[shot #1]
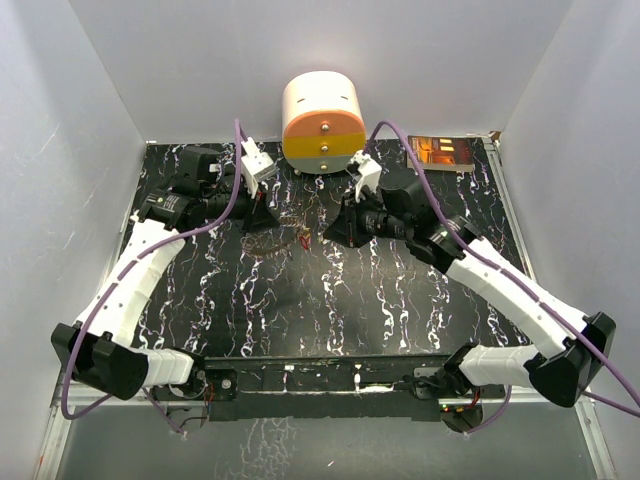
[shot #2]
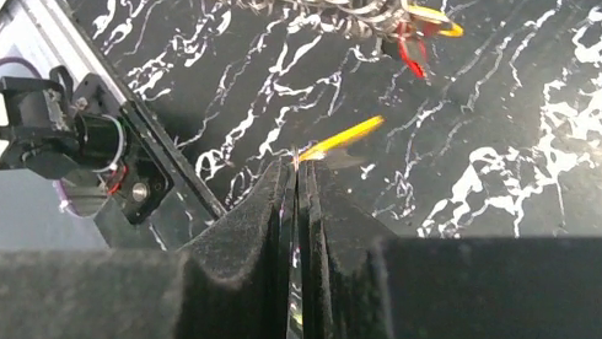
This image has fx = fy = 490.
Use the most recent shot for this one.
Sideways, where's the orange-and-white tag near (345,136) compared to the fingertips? 44 millimeters right.
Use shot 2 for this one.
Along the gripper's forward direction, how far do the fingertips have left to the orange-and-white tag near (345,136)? 173 millimeters.
